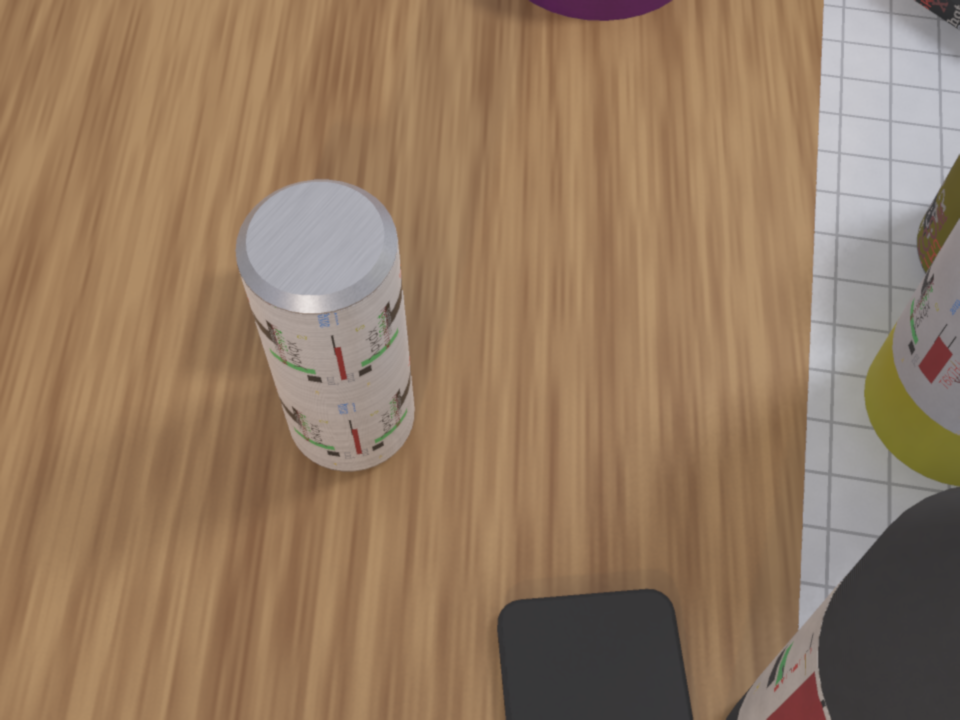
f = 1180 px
Pick the nearer of the surface at (373, 142) and the can near (331, 319). Answer: The can near (331, 319)
Tell me the distance between the surface at (923, 668) and the surface at (890, 460). Answer: 25.5cm
Estimate the distance between the camera and the surface at (74, 444). Answer: 49.6cm
